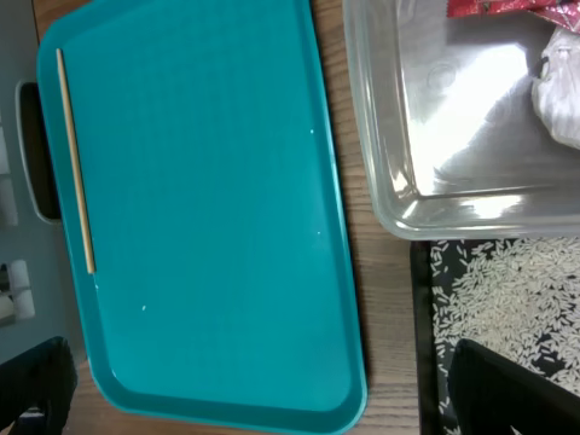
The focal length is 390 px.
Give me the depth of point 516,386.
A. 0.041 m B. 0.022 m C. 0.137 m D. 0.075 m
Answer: D
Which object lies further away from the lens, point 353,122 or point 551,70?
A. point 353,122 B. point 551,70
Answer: A
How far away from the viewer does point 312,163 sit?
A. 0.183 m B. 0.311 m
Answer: B
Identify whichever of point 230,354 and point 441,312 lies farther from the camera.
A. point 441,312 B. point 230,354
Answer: B
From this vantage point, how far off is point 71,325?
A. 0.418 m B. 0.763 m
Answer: A
